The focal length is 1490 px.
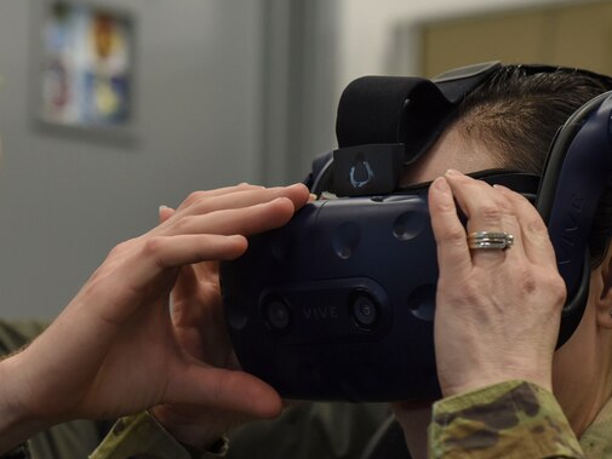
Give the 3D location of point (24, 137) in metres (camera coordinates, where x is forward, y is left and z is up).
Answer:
(2.79, 0.53, 0.17)

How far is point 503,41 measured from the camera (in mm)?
3016

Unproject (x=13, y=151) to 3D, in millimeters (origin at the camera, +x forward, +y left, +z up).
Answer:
(2775, 545, 145)

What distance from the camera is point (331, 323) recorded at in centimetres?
98

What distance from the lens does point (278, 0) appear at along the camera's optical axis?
10.3 feet

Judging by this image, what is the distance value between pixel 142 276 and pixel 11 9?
6.09ft

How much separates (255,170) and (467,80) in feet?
6.88

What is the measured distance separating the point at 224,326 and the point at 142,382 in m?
0.10

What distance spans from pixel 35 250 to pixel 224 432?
68.0 inches

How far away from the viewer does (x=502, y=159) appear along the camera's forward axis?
1043 millimetres

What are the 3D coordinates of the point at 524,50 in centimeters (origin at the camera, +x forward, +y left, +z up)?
(298, -43, 35)

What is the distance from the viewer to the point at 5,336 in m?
1.70

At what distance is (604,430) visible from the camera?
1.05 meters

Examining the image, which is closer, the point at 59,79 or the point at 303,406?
the point at 303,406

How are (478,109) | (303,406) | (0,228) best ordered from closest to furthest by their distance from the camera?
(478,109), (303,406), (0,228)

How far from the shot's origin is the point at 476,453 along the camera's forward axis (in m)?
0.86

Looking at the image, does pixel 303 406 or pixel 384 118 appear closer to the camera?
pixel 384 118

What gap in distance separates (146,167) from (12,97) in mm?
331

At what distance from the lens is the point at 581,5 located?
293cm

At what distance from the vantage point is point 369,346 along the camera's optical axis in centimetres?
97

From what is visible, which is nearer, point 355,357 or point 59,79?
point 355,357

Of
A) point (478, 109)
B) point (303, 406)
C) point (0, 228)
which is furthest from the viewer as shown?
point (0, 228)

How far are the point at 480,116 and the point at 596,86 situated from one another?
0.10 meters
